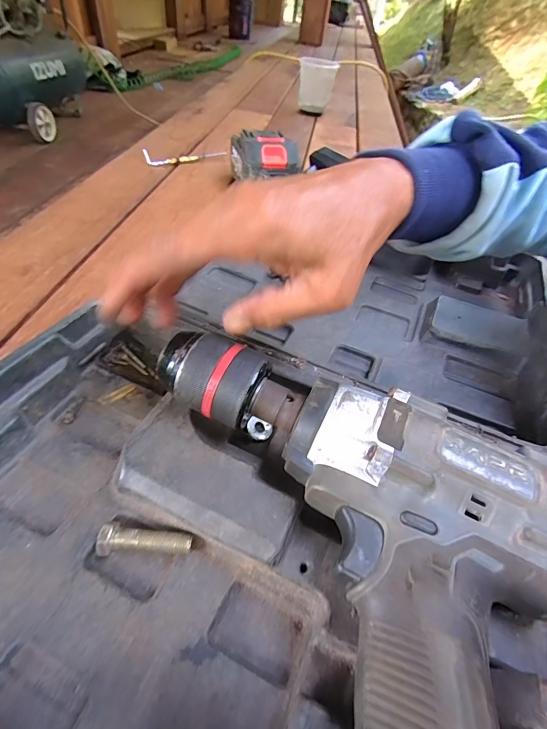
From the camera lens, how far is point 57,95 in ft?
5.762

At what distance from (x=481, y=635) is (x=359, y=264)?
15.5cm

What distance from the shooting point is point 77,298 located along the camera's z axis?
1.077ft

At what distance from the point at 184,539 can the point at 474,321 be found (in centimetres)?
28.5

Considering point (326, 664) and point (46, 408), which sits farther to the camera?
point (46, 408)

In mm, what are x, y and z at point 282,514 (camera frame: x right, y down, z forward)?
(4, 72, 181)

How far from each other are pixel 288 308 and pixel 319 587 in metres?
0.131

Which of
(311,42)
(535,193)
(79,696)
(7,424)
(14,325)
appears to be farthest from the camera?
(311,42)

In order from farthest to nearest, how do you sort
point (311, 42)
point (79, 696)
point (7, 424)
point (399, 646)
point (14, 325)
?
1. point (311, 42)
2. point (14, 325)
3. point (7, 424)
4. point (79, 696)
5. point (399, 646)

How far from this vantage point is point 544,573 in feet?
0.489

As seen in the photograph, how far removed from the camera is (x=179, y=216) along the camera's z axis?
1.478 feet

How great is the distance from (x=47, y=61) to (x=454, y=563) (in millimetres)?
2268

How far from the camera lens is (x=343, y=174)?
0.180 meters

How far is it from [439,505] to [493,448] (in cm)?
3.7

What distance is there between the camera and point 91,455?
218mm

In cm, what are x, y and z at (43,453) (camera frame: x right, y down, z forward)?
(-13.2, 5.1, 21.6)

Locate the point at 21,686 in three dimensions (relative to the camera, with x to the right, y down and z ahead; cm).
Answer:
(-10.1, 13.0, 15.1)

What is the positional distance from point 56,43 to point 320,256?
2.255m

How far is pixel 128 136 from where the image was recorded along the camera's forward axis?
1.787 meters

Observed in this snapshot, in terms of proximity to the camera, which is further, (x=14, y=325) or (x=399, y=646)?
(x=14, y=325)

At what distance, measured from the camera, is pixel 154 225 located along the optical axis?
0.427m

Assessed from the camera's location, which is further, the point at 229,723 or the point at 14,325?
the point at 14,325

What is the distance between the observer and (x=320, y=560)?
178 millimetres
